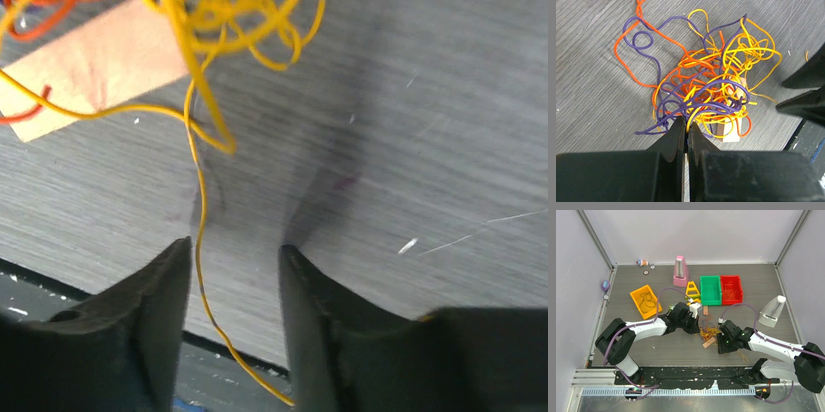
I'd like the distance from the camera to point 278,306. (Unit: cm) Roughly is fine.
17

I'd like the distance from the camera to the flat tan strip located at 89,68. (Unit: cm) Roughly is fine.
11

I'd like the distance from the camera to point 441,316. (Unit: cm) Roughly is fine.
4

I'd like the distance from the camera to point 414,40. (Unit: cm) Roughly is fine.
11

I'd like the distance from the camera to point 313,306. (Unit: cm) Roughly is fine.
8

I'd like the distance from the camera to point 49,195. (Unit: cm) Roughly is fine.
16

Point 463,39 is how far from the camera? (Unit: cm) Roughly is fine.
11

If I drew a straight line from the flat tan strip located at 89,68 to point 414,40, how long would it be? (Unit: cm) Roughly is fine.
10

